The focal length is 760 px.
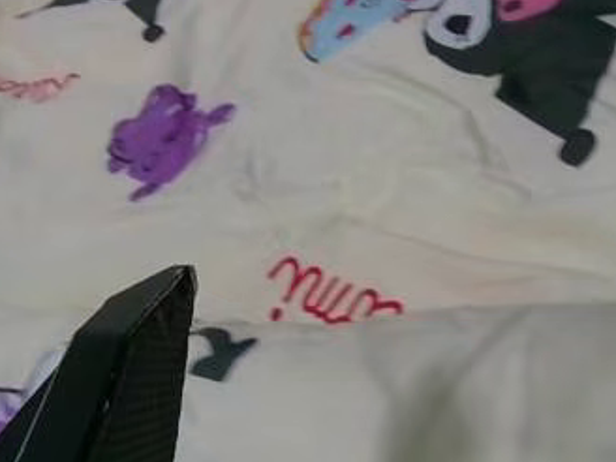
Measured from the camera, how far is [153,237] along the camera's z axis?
45.9cm

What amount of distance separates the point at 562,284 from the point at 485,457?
0.07m

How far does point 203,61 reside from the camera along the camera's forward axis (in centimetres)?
56.6

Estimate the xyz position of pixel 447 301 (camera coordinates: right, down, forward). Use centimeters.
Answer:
(5.0, 2.5, 27.0)

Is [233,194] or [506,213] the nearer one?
[506,213]

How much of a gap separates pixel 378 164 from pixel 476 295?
4.76 inches

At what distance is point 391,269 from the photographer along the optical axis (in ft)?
1.01

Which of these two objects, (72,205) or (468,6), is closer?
(468,6)

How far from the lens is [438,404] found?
0.653 ft

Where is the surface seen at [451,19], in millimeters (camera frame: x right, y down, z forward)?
(75, -110, 389)

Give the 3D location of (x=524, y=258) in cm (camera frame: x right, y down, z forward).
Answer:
(7.2, 0.9, 25.1)

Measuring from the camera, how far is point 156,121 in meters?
0.55

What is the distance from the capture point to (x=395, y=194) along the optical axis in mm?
340

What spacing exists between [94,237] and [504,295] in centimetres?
31.4

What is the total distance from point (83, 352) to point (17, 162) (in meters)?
0.56

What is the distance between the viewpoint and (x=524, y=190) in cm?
27.3

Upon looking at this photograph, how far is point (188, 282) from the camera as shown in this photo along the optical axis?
114 millimetres

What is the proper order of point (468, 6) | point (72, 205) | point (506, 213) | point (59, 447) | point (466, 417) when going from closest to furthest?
point (59, 447) < point (466, 417) < point (506, 213) < point (468, 6) < point (72, 205)

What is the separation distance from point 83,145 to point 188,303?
1.624 ft

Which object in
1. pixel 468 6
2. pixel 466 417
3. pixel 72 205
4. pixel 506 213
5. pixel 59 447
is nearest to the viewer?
pixel 59 447

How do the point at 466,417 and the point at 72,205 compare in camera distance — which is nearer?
the point at 466,417

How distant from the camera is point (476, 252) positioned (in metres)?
0.27

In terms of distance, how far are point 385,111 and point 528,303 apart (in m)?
0.17
